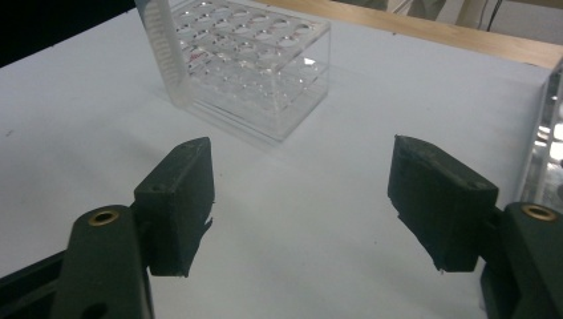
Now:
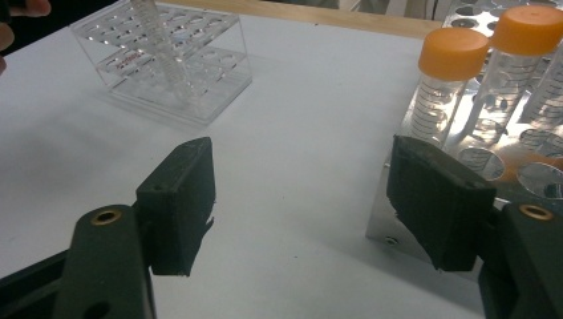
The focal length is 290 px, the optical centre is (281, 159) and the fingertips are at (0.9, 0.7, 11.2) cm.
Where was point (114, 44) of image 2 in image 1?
[191, 44]
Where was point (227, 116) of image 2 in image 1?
[302, 133]
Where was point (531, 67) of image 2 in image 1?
out of view
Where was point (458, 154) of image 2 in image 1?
out of view
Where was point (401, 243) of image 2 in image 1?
out of view
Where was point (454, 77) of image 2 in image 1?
out of view
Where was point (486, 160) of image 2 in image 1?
out of view
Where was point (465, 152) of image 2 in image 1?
out of view
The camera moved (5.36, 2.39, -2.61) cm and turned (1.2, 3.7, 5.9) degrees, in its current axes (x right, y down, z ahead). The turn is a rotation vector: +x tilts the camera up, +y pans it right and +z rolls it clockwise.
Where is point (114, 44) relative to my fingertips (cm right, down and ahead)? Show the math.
Same point in image 1: (191, 44)
Lens distortion: small
Without the rotation = (191, 44) rotated by (-1.2, -3.7, -5.9) degrees = (160, 59)
Shift in x = 160 - 114 = 46 px
Pixels from centre = 160 - 281 = -121 px
Depth = (focal length * move right - pixels from centre * move ahead) / shift = (290 * 5.36 - (-121) * (-2.61)) / 46 = (1554.4 - 315.81) / 46 = 1238.59 / 46 = 26.9 cm
Right of the camera: about -15.6 cm
Down from the camera: about -10.8 cm
From the fingertips = (right, down, depth) - fingertips = (-15.6, -10.8, 26.9) - (0.9, 0.7, 11.2) = (-16.5, -11.5, 15.7) cm
Between the fingers? no
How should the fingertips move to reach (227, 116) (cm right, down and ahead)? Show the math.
Same point in image 1: (302, 133)
Lens distortion: small
Without the rotation = (302, 133) rotated by (-1.2, -3.7, -5.9) degrees = (281, 138)
Shift in x = 281 - 227 = 54 px
Pixels from centre = 281 - 281 = 0 px
Depth = (focal length * move right - pixels from centre * move ahead) / shift = (290 * 5.36 - 0 * (-2.61)) / 54 = (1554.4 - 0) / 54 = 1554.4 / 54 = 28.8 cm
Right of the camera = (x - centre x) * depth / focal length = (227 - 281) * 28.8 / 290 = -5.4 cm
Down from the camera = (y - centre y) * depth / focal length = (116 - 159) * 28.8 / 290 = -4.3 cm
From the fingertips = (right, down, depth) - fingertips = (-5.4, -4.3, 28.8) - (0.9, 0.7, 11.2) = (-6.3, -5.0, 17.6) cm
Between the fingers? no
